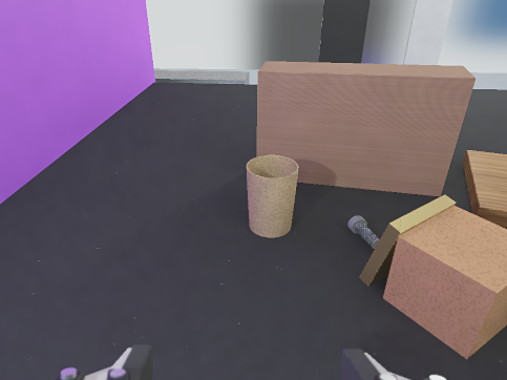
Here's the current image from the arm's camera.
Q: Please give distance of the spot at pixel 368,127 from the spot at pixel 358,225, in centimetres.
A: roughly 12.6 centimeters
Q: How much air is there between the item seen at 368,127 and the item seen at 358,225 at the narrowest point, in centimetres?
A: roughly 8.7 centimeters
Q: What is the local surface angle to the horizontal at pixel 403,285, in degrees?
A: roughly 90 deg
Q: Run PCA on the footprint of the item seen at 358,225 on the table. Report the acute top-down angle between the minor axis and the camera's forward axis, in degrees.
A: roughly 71 deg
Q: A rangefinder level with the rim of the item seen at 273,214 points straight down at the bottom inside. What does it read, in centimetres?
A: roughly 7.4 centimeters
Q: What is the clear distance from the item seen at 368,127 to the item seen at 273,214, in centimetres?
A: roughly 7.8 centimeters
